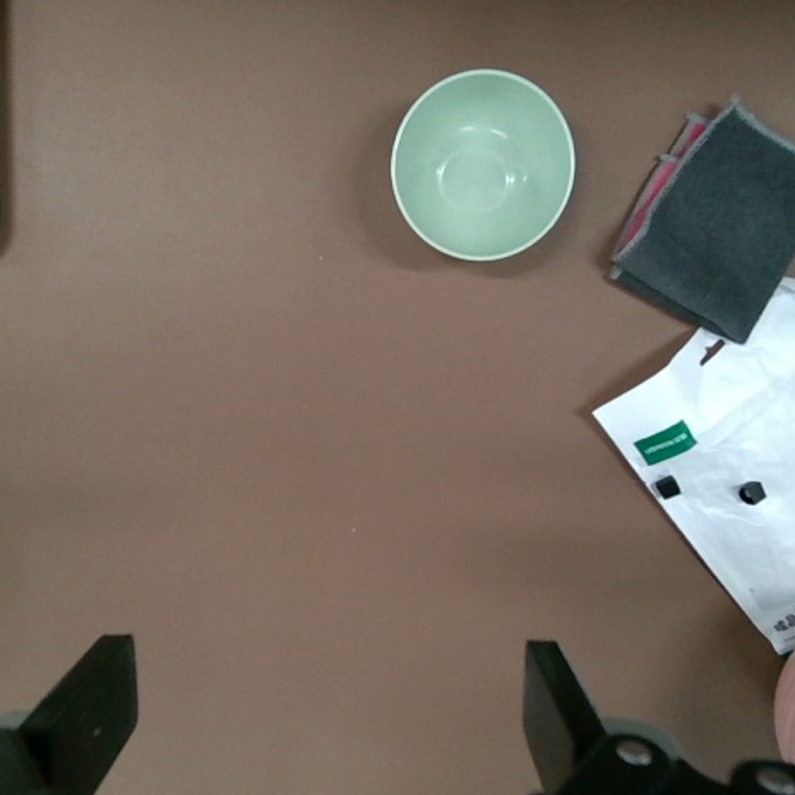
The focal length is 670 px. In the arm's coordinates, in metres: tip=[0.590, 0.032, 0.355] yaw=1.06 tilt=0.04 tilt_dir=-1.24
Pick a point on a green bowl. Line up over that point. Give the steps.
Green bowl: pixel (484, 144)
Spot straight below the gripper: (373, 422)
Offset right in the picture ≈ 0.081 m
Offset up in the picture ≈ 0.203 m
Picture right, in the arm's axes = (cos(yaw), sin(yaw)) = (cos(1.06), sin(1.06)) = (0.489, 0.872)
Picture up, in the arm's axes = (-sin(yaw), cos(yaw)) = (-0.872, 0.489)
Move = offset right × picture right + offset up × picture up = 0.081 × (0.489, 0.872) + 0.203 × (-0.872, 0.489) = (-0.137, 0.170) m
New position = tip + move = (0.590, 0.032) + (-0.137, 0.170) = (0.453, 0.202) m
Length of the move = √((-0.137)² + 0.170²) = 0.218 m
Already lined up (within 0.02 m)? 0.218 ≥ 0.02, so no
